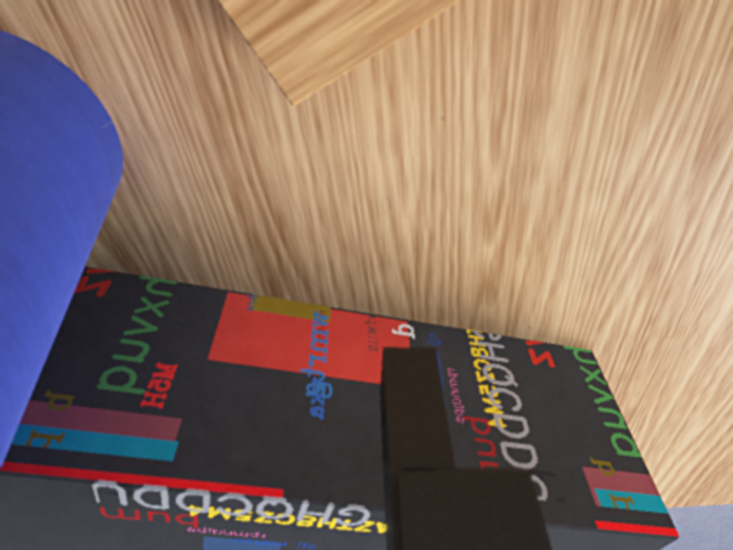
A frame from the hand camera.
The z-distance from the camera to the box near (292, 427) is 15.4 centimetres.
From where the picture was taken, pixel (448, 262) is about 18.4 centimetres away.
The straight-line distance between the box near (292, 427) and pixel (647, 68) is 15.2 centimetres.
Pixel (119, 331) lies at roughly 16.5 centimetres from the camera.
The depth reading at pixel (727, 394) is 24.4 centimetres.
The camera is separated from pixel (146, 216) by 16.9 centimetres.
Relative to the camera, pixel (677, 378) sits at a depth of 23.5 centimetres.
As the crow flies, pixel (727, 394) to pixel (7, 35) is 33.0 centimetres.
